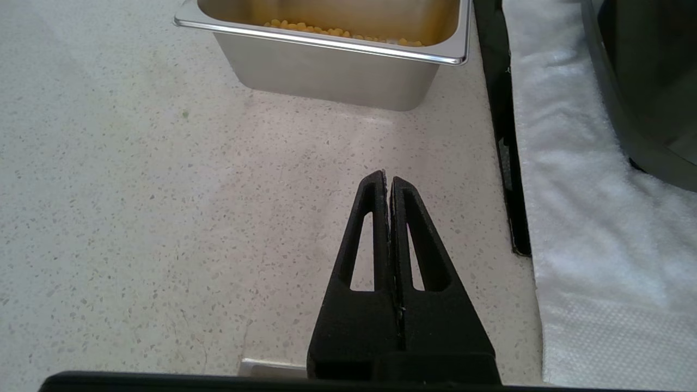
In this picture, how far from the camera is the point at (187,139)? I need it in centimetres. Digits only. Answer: 31.4
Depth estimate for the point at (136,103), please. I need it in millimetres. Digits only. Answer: 336
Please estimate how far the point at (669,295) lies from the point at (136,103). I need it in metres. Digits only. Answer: 0.469
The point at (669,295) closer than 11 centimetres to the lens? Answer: no
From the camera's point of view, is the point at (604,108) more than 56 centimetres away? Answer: no
